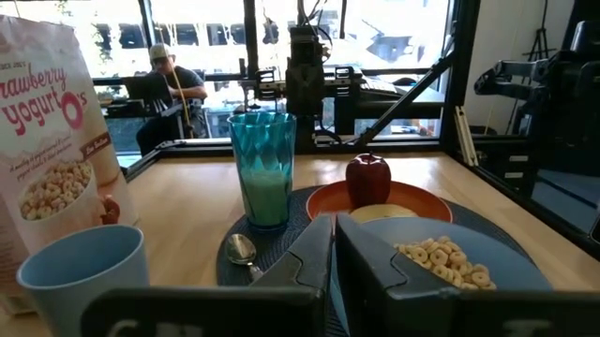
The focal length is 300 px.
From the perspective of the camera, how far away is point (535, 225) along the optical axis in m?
0.434

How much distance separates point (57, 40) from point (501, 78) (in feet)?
3.532

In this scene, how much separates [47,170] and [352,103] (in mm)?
928

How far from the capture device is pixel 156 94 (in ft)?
7.359

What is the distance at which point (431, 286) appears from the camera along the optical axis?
58 mm

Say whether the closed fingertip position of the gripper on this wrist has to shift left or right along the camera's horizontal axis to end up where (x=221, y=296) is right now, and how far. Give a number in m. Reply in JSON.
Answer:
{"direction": "left", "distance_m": 0.020}

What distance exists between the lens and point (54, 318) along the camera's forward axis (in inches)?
8.15

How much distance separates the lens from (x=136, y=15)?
3.156 meters

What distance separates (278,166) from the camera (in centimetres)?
39.7

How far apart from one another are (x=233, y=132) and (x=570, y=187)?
9.892 feet

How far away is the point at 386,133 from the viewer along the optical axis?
2.825 ft

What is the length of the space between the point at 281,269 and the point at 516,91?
0.948 m

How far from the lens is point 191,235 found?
1.417 ft

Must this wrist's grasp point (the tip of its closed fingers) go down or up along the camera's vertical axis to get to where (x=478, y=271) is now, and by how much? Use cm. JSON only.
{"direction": "down", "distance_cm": 7.5}

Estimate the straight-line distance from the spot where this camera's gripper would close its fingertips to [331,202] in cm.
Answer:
37.9

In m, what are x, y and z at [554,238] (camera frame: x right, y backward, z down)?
(0.339, -0.404, 0.090)

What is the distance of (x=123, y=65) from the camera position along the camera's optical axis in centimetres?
328.0

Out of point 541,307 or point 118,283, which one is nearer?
point 541,307

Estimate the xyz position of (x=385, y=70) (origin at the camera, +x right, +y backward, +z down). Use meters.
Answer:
(0.947, -3.463, -1.158)

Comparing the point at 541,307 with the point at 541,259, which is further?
the point at 541,259

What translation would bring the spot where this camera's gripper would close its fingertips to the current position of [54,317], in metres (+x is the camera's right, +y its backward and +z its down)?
(-0.181, -0.097, 0.081)

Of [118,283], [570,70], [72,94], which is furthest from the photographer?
[570,70]

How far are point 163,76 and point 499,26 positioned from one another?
3227mm

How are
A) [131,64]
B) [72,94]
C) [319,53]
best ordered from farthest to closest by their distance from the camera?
[131,64], [319,53], [72,94]

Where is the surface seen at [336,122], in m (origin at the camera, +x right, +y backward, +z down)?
(0.120, -1.099, -0.179)

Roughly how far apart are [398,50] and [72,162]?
3602 mm
